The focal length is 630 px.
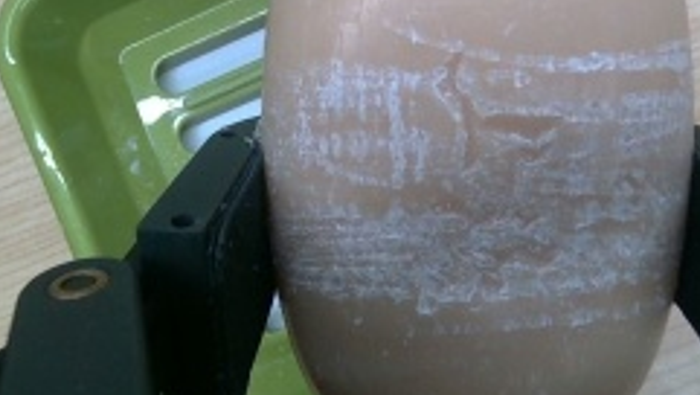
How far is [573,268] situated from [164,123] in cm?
13.2

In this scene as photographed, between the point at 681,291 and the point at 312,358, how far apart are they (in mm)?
52

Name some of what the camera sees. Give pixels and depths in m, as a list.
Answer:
- green soap dish (100, 53): 0.173 m

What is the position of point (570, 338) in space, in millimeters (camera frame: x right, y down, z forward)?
(28, 18, 78)

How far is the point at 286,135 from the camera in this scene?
0.256 ft

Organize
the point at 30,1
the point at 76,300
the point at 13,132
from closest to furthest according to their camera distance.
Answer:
the point at 76,300, the point at 30,1, the point at 13,132

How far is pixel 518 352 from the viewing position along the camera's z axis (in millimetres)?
78

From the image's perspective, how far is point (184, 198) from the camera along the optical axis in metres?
0.076

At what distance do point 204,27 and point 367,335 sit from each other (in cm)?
12.1

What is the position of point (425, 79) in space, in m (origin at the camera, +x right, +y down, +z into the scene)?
(0.009, -0.013, 0.070)

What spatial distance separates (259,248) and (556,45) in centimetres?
4.5

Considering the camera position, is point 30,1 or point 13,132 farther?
point 13,132

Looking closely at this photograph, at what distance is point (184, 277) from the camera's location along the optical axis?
0.071m

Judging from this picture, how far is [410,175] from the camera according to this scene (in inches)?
2.87

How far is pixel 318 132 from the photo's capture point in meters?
0.075

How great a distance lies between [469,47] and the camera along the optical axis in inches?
2.71

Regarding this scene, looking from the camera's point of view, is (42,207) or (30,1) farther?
(42,207)

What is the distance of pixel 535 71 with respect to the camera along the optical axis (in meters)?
0.069
